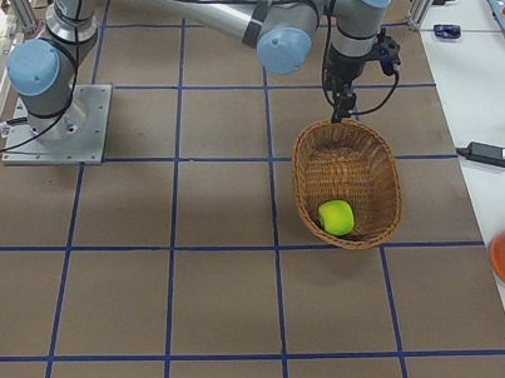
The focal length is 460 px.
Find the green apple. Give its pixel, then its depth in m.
(336, 217), 1.000 m
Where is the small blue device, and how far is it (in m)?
(441, 30), 1.497 m
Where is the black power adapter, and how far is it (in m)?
(493, 154), 1.250 m
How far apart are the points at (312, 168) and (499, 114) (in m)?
0.64
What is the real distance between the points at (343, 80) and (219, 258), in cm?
46.9
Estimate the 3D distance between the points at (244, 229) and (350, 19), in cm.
52.0
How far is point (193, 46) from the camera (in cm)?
138.3
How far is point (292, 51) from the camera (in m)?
0.69
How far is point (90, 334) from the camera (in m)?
0.97
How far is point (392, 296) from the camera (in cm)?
100.5
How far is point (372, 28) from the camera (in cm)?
78.6
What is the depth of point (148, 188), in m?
1.15
